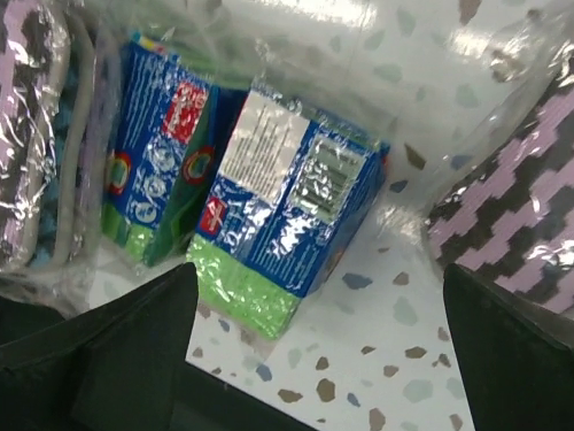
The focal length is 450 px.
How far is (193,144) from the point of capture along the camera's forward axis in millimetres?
241

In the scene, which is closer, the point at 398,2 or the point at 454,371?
the point at 398,2

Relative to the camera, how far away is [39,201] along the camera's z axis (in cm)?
23.2

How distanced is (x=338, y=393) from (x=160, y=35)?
0.257 meters

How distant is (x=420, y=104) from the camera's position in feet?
0.851

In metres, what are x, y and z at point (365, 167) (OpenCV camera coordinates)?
(0.039, -0.024, 0.221)

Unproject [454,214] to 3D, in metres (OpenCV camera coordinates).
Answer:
(0.081, -0.001, 0.214)

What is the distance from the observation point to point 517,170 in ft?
0.645

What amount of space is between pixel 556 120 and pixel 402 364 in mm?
184

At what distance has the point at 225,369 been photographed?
35.6 cm

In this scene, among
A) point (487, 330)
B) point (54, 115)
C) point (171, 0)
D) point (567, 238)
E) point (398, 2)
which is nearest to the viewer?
point (487, 330)

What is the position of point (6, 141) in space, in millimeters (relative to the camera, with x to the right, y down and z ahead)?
(-132, -35, 223)

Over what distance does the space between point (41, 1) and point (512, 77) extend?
0.769ft

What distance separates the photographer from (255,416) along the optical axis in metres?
0.351

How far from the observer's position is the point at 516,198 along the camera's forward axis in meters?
0.199

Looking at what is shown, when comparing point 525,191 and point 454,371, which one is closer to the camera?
point 525,191

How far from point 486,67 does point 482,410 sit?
196 mm

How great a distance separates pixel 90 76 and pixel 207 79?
0.055 meters

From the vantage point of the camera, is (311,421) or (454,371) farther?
(311,421)

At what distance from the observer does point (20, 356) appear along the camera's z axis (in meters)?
0.076

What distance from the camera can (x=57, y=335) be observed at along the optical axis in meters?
0.090

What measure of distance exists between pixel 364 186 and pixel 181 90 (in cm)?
10.5

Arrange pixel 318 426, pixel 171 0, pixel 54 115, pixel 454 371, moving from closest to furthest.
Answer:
pixel 54 115
pixel 454 371
pixel 171 0
pixel 318 426
